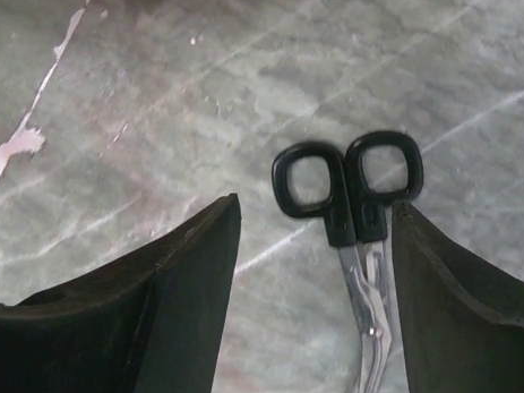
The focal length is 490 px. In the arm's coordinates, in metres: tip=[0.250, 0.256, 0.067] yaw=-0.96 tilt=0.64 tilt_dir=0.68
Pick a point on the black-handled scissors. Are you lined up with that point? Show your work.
Black-handled scissors: at (354, 219)
Where the gripper would land, going straight down: (325, 162)
Offset right in the image ~ 0.012 m
Offset up in the image ~ -0.024 m
Image right, in the arm's axes = (cos(yaw), sin(yaw)) = (cos(-0.96), sin(-0.96)) = (0.574, -0.819)
Image up, in the arm's axes = (-sin(yaw), cos(yaw)) = (0.819, 0.574)
Move = offset right * image right + offset up * image up = 0.012 * (0.574, -0.819) + (-0.024) * (0.819, 0.574) = (-0.013, -0.024) m
Goal = tip + move = (0.250, 0.256) + (-0.013, -0.024) = (0.237, 0.232) m
Length of the move = sqrt((-0.013)**2 + (-0.024)**2) = 0.027 m
Lined up (within 0.02 m)? 0.027 >= 0.02, so no
